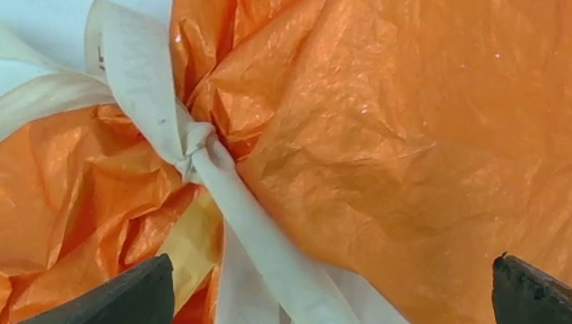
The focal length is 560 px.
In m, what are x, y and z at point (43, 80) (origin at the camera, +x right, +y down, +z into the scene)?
(-0.103, -0.034, 0.253)

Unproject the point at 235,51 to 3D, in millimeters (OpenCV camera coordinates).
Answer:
(-18, -40, 214)

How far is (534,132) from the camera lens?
17.7 centimetres

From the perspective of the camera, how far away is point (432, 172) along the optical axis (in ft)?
0.584

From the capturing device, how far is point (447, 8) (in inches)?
6.88

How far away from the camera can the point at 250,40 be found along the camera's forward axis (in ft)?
0.694

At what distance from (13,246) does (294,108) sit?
4.40 inches

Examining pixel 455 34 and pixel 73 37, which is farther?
pixel 73 37

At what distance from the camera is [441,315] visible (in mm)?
187

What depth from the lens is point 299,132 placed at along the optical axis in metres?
0.183

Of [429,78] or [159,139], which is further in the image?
[159,139]

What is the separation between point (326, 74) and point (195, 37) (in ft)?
0.213

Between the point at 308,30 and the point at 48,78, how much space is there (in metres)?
0.122

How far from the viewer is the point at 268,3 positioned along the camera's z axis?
0.708 feet

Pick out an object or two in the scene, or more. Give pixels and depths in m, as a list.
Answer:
- tied cream ribbon [193, 150]: 0.201 m

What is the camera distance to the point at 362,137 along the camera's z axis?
0.590ft

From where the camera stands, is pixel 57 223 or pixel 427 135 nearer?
pixel 427 135
